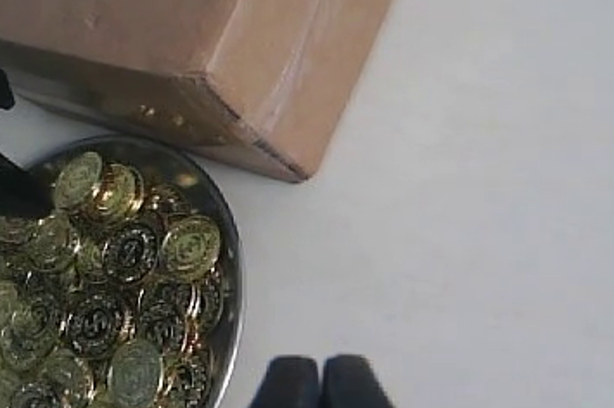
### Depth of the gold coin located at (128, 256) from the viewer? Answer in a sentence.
The depth of the gold coin located at (128, 256) is 42.6 cm.

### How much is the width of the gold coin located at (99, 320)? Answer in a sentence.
To grasp the gold coin located at (99, 320), the gripper must open about 3.3 cm.

